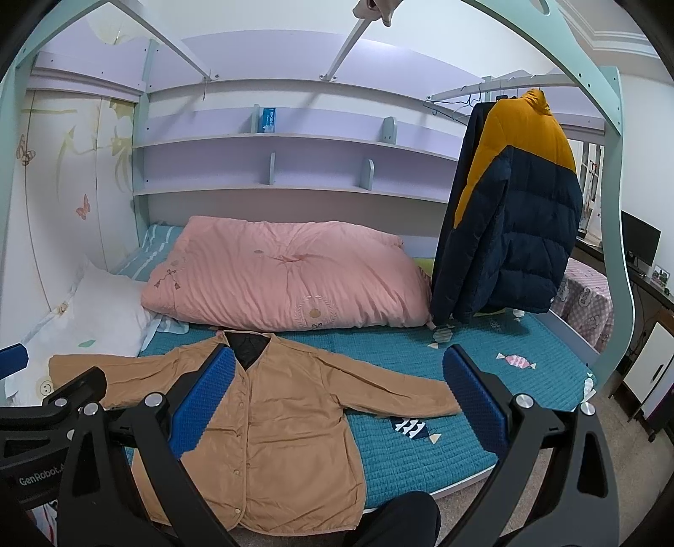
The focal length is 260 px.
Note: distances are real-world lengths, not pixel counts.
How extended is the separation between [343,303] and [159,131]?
4.206 feet

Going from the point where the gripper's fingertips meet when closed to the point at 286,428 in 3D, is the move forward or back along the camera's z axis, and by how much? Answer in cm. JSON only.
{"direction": "forward", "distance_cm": 37.7}

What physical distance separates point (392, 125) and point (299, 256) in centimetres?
80.3

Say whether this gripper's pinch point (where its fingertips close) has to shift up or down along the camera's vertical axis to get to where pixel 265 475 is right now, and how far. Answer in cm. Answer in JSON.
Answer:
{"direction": "down", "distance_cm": 36.8}

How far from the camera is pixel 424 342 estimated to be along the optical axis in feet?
2.82

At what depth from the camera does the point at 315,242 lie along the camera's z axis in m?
0.95

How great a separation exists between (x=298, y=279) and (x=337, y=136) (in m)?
0.81

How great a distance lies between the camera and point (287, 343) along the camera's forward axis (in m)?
0.77

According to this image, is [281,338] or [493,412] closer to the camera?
[493,412]

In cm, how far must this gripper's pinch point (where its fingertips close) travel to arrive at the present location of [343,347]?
71.5

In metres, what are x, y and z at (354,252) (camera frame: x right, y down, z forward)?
(0.065, -0.074, 0.909)

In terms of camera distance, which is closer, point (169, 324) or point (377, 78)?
point (169, 324)

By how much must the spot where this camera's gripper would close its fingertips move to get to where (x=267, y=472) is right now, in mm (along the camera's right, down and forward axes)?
(-139, 365, 269)

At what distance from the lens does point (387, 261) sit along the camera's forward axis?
2.996 ft

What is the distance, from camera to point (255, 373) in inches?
25.73

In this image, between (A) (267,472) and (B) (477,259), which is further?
(B) (477,259)

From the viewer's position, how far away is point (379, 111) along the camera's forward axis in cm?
118.1

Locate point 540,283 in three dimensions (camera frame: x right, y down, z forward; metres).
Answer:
(0.764, 0.037, 0.756)

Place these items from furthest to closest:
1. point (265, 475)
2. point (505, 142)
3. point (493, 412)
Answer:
point (505, 142) > point (265, 475) > point (493, 412)

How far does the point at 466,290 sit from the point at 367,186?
723 mm

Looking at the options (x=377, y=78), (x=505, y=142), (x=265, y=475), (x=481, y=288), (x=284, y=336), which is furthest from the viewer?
(x=377, y=78)

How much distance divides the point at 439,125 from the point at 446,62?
429mm

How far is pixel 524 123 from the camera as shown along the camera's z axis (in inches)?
19.90

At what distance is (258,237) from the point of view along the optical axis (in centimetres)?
97.3

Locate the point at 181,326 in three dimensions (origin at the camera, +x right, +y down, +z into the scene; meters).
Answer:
(-0.531, 0.183, 0.768)

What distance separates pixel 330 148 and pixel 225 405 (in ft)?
3.87

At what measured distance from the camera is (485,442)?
0.224 feet
